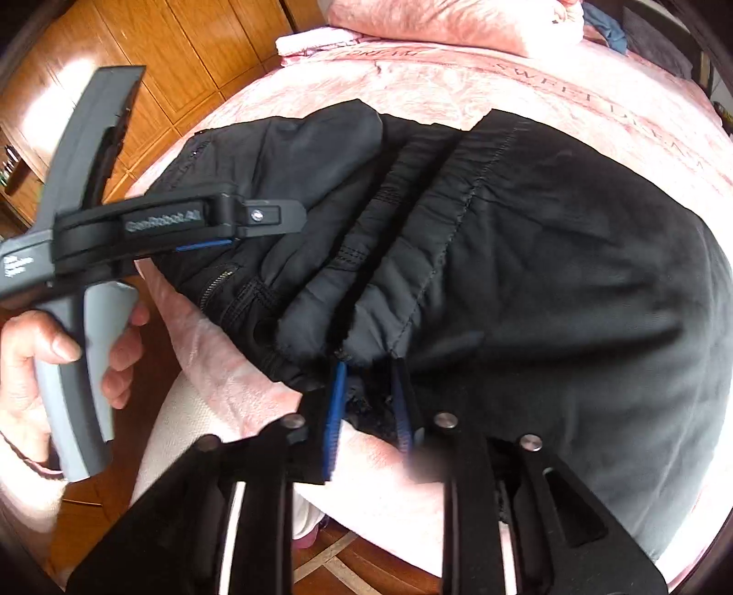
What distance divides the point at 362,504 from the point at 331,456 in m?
0.065

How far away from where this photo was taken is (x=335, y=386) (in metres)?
0.099

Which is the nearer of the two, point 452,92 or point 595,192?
point 595,192

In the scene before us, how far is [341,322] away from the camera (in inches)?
5.28

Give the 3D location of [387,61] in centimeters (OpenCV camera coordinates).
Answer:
(3.6, -43.5, 37.3)

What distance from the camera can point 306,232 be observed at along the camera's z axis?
0.542 ft

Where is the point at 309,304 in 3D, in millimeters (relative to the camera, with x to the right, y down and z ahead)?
(-28, 2, 133)

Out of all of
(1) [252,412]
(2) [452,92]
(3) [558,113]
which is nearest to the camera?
(1) [252,412]

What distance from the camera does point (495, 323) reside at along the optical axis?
0.108 m

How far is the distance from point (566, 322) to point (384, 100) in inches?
12.66

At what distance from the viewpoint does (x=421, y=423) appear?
7.6cm

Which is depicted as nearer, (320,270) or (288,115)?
(320,270)

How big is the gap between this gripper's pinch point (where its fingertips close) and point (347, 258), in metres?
0.061

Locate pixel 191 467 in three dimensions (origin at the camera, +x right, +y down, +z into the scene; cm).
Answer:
(-4.8, 4.5, 5.4)

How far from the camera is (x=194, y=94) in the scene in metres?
1.043

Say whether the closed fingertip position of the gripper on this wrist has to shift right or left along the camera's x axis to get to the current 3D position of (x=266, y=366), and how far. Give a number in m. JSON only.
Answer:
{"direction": "left", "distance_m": 0.053}

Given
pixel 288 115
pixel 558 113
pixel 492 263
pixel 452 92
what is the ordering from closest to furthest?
pixel 492 263
pixel 558 113
pixel 452 92
pixel 288 115

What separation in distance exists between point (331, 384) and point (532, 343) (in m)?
0.083

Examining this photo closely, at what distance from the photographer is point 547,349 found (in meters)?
0.099

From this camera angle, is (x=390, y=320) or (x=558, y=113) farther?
(x=558, y=113)

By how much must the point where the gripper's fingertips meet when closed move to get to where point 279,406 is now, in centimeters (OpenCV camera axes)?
(-4.7, 1.9, 0.5)

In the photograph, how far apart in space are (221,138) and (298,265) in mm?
218

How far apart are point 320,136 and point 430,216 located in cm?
12.7

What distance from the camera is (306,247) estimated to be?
0.526 ft

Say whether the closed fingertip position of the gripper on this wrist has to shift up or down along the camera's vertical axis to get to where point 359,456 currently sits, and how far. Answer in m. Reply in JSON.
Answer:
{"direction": "down", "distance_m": 0.037}

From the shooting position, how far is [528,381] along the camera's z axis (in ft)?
0.318

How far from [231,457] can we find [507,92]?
41.0 centimetres
